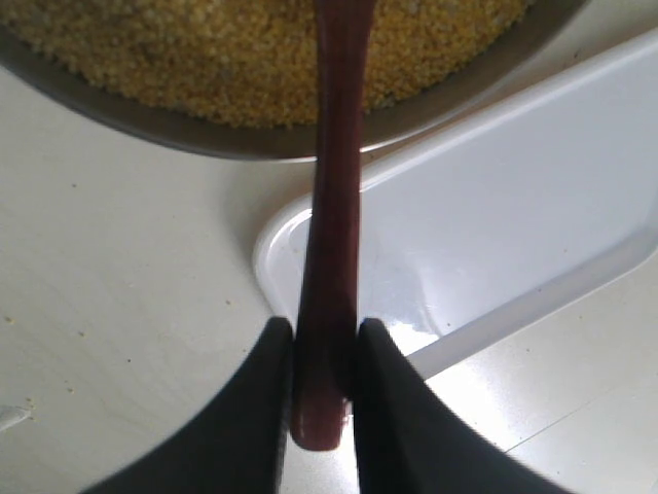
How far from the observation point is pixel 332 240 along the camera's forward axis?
107 mm

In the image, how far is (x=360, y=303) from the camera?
27.6 cm

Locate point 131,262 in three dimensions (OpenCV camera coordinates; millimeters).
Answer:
(-77, 15, 201)

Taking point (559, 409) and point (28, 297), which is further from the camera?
point (559, 409)

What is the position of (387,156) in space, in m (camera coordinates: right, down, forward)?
(0.025, -0.029, 0.213)

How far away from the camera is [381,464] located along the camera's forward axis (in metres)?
0.079

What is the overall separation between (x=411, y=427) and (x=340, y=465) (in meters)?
0.361

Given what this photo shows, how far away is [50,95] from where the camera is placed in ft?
0.294

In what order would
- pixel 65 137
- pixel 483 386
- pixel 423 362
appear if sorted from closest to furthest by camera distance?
pixel 65 137, pixel 423 362, pixel 483 386

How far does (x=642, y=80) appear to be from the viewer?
254 millimetres

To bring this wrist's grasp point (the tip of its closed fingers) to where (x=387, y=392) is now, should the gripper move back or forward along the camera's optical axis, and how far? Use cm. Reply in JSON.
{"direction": "back", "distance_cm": 3.4}

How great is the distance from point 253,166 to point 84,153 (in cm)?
5.8

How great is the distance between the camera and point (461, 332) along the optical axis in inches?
13.42

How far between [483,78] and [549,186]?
0.180m

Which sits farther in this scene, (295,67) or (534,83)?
(534,83)

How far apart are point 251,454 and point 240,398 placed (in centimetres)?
1.6

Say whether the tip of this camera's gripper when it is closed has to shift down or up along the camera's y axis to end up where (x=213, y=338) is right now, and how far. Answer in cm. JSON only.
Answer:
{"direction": "down", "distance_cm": 2.3}

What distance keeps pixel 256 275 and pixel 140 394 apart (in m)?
0.090

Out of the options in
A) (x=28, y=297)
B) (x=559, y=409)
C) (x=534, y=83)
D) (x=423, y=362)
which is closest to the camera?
(x=28, y=297)

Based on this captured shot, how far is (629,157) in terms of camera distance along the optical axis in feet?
0.961

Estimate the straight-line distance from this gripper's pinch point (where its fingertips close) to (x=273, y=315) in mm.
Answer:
138

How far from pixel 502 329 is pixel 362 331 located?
27.0 cm

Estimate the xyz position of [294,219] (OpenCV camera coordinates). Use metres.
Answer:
(-0.014, -0.002, 0.214)

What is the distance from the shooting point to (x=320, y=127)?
109mm

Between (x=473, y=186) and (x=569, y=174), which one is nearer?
(x=473, y=186)

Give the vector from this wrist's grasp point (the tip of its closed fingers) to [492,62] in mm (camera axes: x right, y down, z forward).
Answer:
(41, -71, 3)

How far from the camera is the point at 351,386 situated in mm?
110
